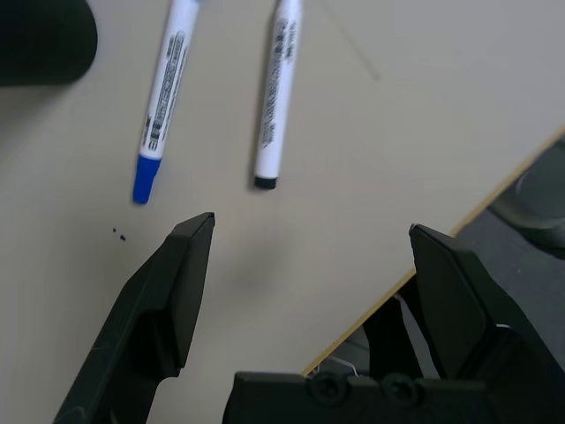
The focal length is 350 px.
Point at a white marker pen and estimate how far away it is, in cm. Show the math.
Position in the image: (277, 102)
Edge pixels: (266, 92), (289, 95)
Size in the image = √((289 − 266)² + (95 − 92)²) = 23 px
True size ≈ 1.3 cm
Distance from the camera = focal length × true size / size in the image = 350 × 1.3 / 23 = 19.8 cm
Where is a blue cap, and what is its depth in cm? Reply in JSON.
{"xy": [147, 167], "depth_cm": 21.7}
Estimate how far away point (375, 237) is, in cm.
23.1
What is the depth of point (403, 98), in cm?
20.2
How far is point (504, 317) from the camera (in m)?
0.078
